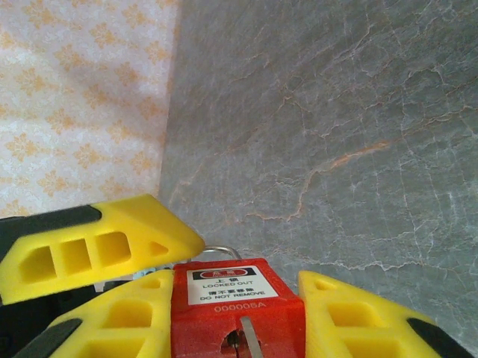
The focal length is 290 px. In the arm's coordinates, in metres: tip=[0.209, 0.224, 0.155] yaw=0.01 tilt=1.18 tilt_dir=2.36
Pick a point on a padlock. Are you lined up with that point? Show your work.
Padlock: at (235, 321)
Spot straight below the gripper: (243, 286)
Gap right in the picture ≈ 0.017 m (measured in the arm's xy plane; from this camera angle, the point appears left of the landing spot)
Gap up in the picture ≈ -0.006 m
Picture right, in the arm's axes = (cos(yaw), sin(yaw)) = (cos(0.01), sin(0.01)) = (1.000, 0.010)
Picture up, in the arm's axes = (-sin(yaw), cos(yaw)) = (-0.010, 1.000)
Move = gap right · picture right + gap up · picture up = 0.017 · (1.000, 0.010) + (-0.006) · (-0.010, 1.000) = (0.017, -0.006) m
Goal = tip + move = (0.209, 0.224) + (0.017, -0.006) = (0.226, 0.218) m
Length of the move = √(0.017² + (-0.006)²) = 0.018 m
Lined up (within 0.02 m)? 0.018 < 0.02, so yes
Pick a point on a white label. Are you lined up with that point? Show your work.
White label: at (235, 287)
Spot straight below the gripper: (243, 286)
Gap right in the picture ≈ 0.006 m (measured in the arm's xy plane; from this camera angle, the point appears left of the landing spot)
Gap up in the picture ≈ 0.000 m
Picture right, in the arm's axes = (cos(yaw), sin(yaw)) = (cos(0.01), sin(0.01)) = (1.000, 0.010)
Picture up, in the arm's axes = (-sin(yaw), cos(yaw)) = (-0.010, 1.000)
Move = gap right · picture right + gap up · picture up = 0.006 · (1.000, 0.010) + 0.000 · (-0.010, 1.000) = (0.006, 0.000) m
Goal = tip + move = (0.209, 0.224) + (0.006, 0.000) = (0.215, 0.224) m
Length of the move = √(0.006² + 0.000²) = 0.006 m
Lined up (within 0.02 m)? 0.006 < 0.02, so yes
